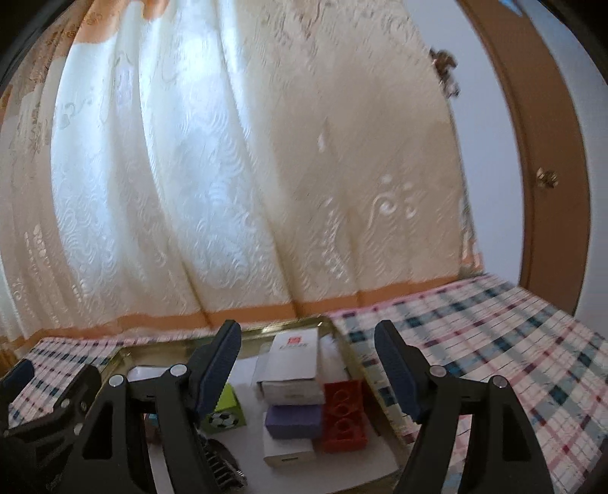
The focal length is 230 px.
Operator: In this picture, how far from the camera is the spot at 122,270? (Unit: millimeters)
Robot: Somewhere near 334 mm.
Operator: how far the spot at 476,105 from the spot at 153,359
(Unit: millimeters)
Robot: I'd say 754 mm.
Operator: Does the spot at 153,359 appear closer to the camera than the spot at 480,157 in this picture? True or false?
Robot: True.
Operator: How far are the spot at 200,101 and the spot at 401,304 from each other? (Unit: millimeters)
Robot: Around 424 mm.
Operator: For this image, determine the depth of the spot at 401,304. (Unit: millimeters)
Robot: 346 mm from the camera.
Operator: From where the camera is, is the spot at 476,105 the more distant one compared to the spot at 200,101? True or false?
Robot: True.
